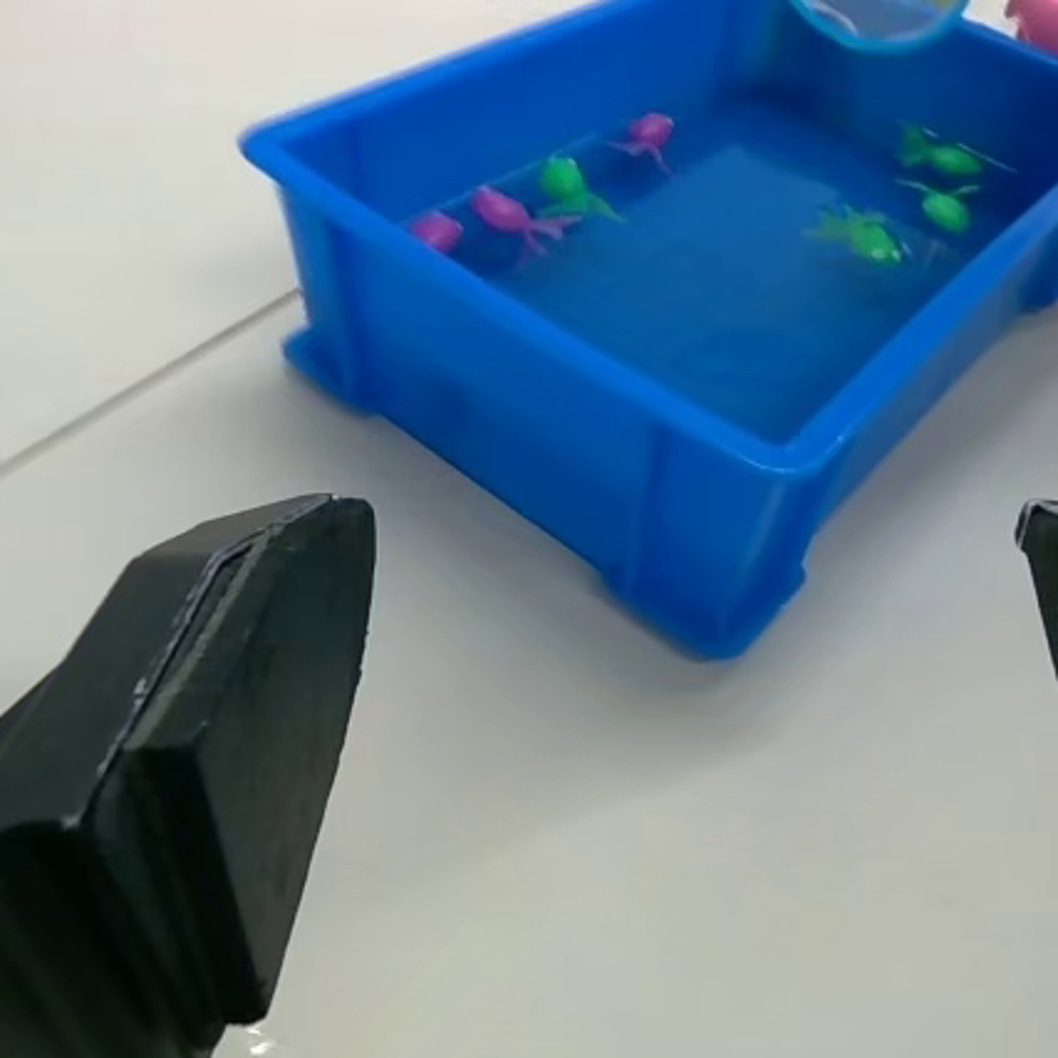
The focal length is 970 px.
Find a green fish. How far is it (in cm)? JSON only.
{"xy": [865, 234], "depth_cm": 38.6}
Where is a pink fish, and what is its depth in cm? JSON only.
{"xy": [650, 132], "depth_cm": 39.0}
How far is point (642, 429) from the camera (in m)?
0.222
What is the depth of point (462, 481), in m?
0.290
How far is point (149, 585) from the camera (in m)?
0.068
